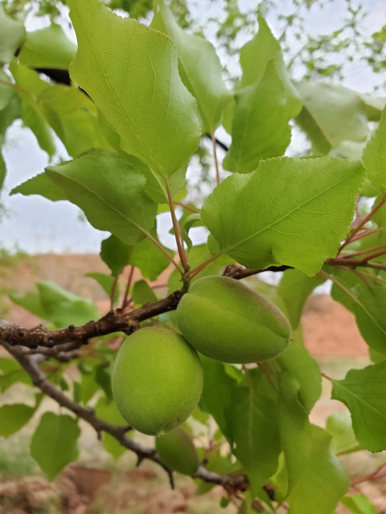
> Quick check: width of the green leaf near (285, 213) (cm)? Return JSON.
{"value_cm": 4.5}
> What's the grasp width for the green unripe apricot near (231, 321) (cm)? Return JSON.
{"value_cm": 2.6}
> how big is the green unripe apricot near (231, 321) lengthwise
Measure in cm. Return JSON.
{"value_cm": 3.8}
